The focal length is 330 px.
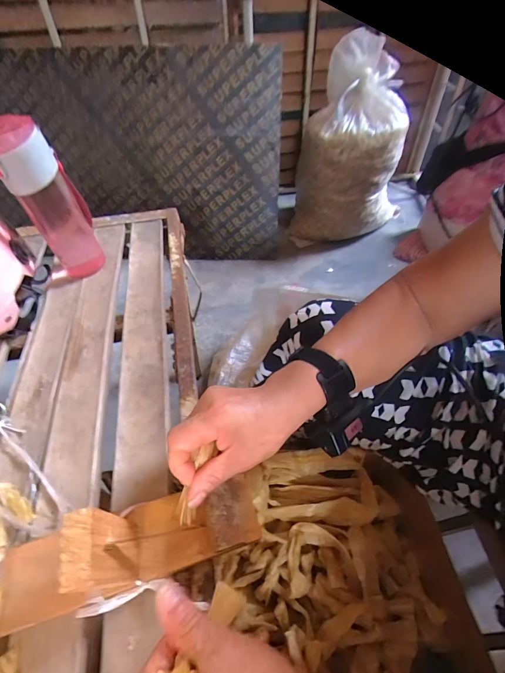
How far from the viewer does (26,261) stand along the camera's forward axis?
508mm

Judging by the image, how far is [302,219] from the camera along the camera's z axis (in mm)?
1421

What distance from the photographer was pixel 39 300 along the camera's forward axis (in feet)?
1.699

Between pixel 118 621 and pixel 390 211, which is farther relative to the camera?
pixel 390 211

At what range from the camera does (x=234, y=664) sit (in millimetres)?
191

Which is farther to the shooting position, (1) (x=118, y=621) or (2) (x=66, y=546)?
(1) (x=118, y=621)

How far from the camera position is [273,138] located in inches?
48.15

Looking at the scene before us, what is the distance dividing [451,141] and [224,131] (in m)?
0.725

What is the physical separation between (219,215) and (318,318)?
0.976 metres

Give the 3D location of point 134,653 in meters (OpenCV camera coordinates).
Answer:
(-0.093, 0.251, 0.262)

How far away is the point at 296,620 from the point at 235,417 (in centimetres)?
34.4

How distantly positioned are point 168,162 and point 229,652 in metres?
1.301

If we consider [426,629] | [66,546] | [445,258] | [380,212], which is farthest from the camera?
[380,212]

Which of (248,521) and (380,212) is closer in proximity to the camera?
(248,521)

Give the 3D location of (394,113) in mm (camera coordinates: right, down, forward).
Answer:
(493, -771, 1144)

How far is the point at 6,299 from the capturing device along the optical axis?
1.511 feet

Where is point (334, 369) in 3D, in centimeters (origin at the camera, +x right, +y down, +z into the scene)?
(7.8, 3.2, 31.6)

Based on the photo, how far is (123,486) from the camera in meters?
0.340

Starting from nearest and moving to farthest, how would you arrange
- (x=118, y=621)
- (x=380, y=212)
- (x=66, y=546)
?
(x=66, y=546)
(x=118, y=621)
(x=380, y=212)

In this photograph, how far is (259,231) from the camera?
4.257ft

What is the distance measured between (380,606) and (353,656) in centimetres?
6.2

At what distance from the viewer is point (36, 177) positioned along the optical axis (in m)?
0.432

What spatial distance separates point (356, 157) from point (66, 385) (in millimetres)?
1224
